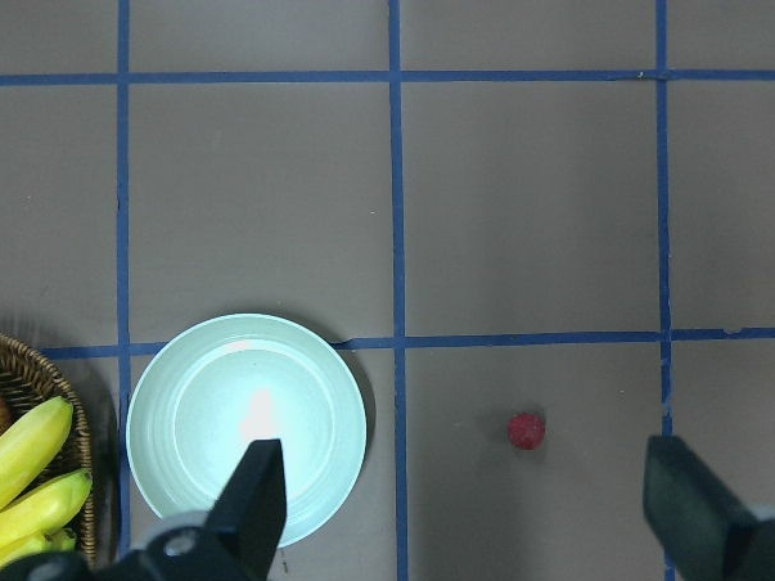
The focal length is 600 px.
1. distance gripper fingertips→the plate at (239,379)?
Options: 39.2 centimeters | 18.4 centimeters
39.2 centimeters
